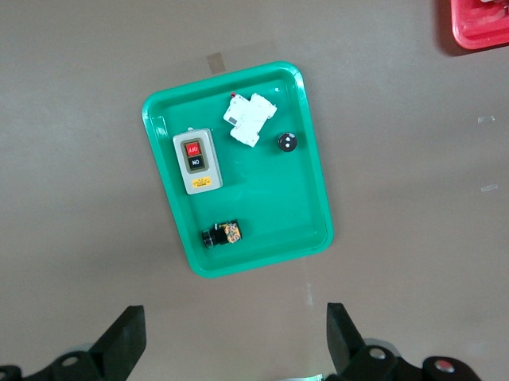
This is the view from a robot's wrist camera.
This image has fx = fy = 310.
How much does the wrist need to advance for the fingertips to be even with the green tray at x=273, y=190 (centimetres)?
39.3 cm.
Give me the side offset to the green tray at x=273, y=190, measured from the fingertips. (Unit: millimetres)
Right: 38 mm.
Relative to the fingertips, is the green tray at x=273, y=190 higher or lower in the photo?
Higher.
